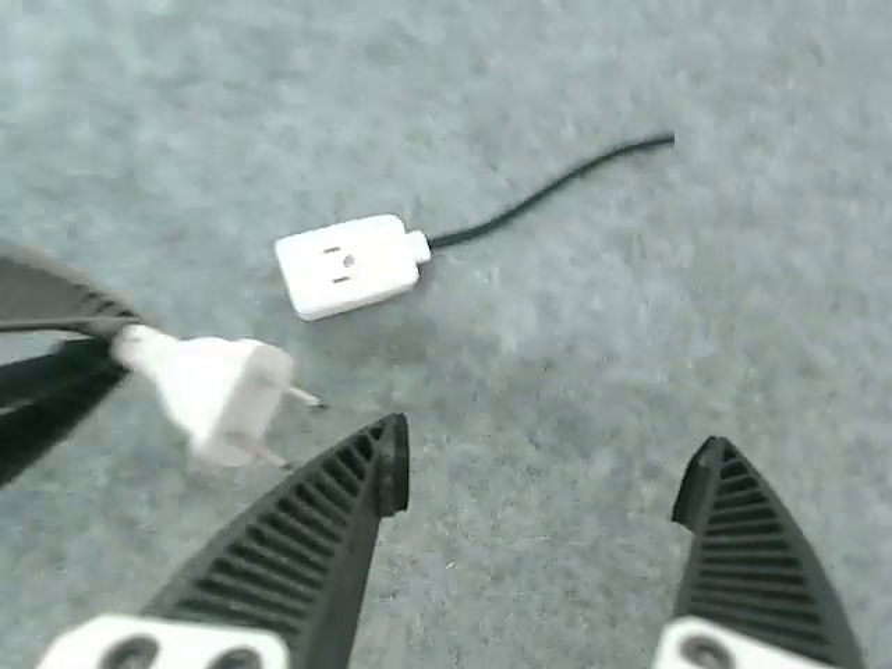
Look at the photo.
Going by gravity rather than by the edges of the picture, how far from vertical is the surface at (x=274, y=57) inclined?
About 90°
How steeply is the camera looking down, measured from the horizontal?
About 77°
